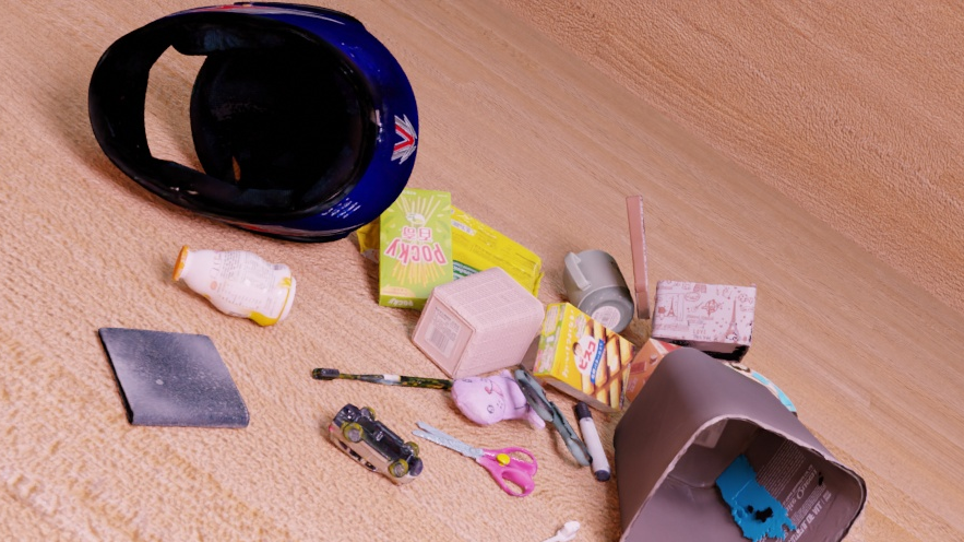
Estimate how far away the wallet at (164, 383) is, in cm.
83.3
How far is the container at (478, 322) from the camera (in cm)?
110.7
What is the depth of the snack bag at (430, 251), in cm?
126.8
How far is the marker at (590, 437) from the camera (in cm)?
111.9
